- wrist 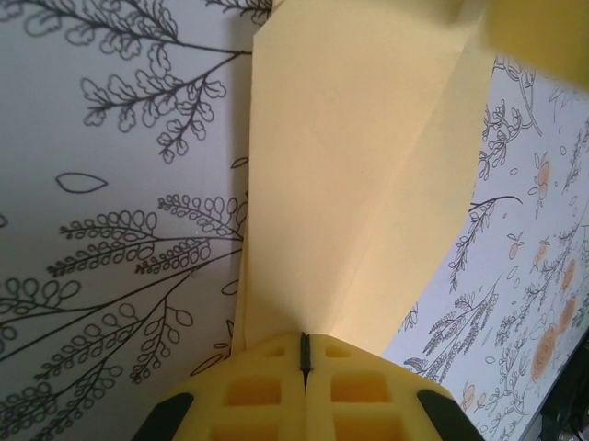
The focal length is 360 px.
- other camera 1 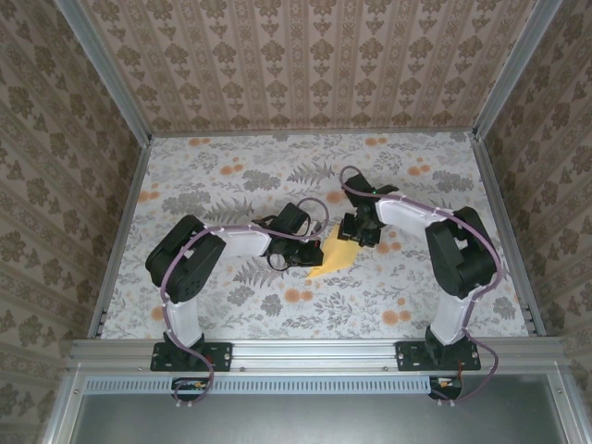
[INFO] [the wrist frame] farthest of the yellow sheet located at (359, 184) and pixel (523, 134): pixel (523, 134)
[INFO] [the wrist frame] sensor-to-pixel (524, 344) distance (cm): 21.3
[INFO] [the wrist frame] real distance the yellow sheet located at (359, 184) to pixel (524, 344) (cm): 18.8
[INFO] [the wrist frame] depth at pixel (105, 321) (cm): 6.4
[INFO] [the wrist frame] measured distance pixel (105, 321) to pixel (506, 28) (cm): 11.9
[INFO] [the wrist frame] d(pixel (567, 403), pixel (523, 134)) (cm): 24.5
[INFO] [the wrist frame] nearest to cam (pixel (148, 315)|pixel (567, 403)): pixel (148, 315)
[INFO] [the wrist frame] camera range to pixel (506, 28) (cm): 9.5
